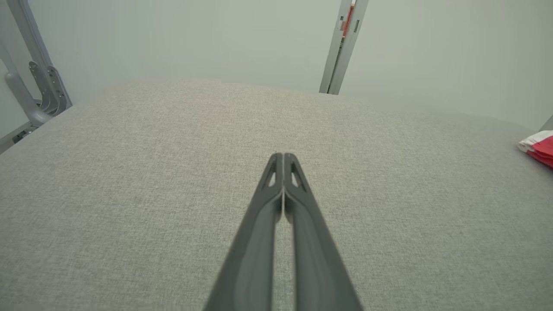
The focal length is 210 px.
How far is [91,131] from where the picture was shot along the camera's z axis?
267 mm

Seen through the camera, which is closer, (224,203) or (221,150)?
(224,203)

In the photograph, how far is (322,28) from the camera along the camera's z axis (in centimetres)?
65.7

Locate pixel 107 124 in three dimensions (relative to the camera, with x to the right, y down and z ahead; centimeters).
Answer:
(-23.1, -3.2, 27.9)

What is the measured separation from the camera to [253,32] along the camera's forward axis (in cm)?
66.4

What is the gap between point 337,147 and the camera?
0.291 metres

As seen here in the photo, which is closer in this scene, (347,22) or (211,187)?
(211,187)

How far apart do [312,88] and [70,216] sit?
729 mm

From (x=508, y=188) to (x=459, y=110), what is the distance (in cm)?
71.4

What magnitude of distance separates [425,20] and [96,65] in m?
1.123

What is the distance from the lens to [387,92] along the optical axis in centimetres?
78.1

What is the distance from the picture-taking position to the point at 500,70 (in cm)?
72.2

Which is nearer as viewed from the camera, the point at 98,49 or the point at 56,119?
the point at 56,119

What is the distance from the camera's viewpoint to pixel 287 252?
17.8 cm

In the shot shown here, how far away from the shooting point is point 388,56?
0.703 meters

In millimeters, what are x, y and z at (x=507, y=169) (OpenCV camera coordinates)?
(358, 34, 308)

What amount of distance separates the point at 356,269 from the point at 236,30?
710 millimetres
